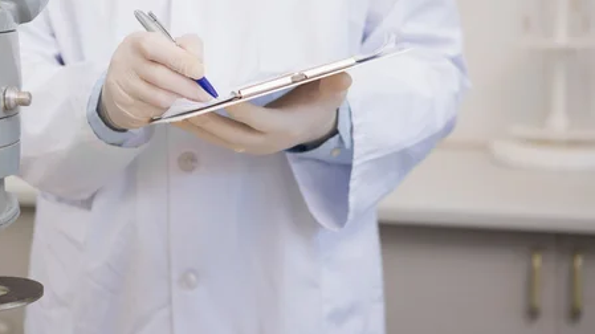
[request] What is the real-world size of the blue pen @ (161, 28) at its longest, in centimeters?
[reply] About 13 centimeters.
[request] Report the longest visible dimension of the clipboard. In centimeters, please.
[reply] About 28 centimeters.
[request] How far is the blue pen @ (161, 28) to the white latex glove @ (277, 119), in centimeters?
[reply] About 18 centimeters.
